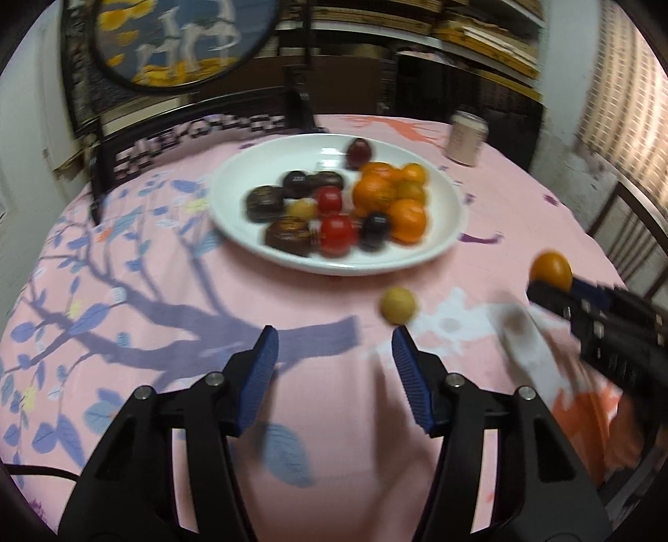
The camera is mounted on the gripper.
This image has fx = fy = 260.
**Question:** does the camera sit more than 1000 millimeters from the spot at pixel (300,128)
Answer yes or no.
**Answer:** No

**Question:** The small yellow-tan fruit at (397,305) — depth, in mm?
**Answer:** 159

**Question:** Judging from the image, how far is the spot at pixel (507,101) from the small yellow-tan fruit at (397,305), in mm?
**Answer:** 1979

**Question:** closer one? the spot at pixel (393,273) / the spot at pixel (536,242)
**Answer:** spot at pixel (393,273)

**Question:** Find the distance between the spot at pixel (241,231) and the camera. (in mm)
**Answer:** 200

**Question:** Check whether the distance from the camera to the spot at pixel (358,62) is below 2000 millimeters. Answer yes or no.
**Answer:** Yes

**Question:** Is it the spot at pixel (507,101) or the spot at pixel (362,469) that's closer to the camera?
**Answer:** spot at pixel (362,469)

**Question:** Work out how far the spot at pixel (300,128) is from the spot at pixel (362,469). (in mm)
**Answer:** 473

